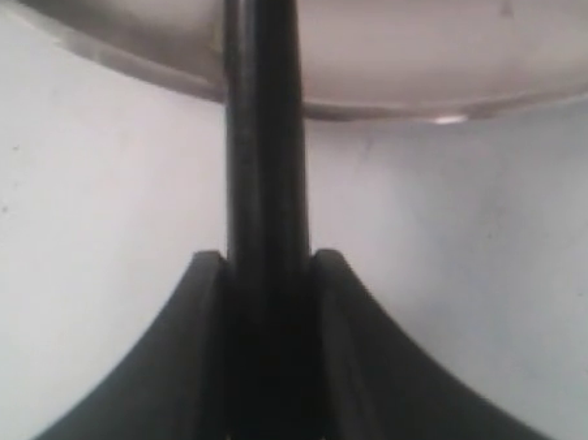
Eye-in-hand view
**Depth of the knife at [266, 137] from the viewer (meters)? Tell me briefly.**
The depth of the knife at [266, 137] is 0.110m.

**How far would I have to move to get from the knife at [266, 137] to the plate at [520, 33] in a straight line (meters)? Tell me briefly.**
A string stretched from the knife at [266, 137] to the plate at [520, 33] would measure 0.065m.

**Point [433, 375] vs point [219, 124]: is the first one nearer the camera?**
yep

